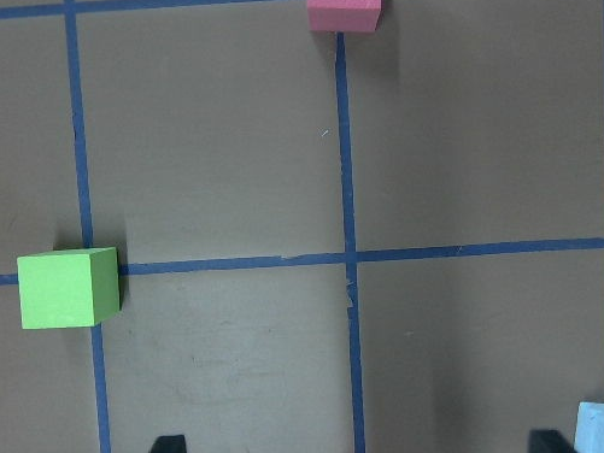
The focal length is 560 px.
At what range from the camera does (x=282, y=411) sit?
52.3cm

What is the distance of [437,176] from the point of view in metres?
0.512

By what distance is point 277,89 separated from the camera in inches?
20.19

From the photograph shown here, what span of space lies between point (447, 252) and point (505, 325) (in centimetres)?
8.8

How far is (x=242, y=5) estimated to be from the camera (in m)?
0.511

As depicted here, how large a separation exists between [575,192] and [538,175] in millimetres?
38

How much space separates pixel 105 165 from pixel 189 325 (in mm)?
167

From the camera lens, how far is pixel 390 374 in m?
0.519

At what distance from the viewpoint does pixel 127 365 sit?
525mm

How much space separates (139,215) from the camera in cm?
52.0

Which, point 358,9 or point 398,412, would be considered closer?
point 358,9

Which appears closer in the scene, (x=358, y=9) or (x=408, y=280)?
(x=358, y=9)

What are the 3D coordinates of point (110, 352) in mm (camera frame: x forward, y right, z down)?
(525, -180, 119)

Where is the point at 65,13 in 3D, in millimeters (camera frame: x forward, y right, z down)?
(515, -214, -193)

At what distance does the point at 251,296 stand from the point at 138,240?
0.385 ft

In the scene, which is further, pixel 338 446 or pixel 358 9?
pixel 338 446

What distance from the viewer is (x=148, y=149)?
51.8 centimetres

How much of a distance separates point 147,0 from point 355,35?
0.190 meters

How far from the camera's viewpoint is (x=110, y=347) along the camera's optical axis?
525 mm

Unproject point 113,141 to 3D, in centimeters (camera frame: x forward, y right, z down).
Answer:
(51.9, -17.2, -7.8)

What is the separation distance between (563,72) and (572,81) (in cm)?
1.1
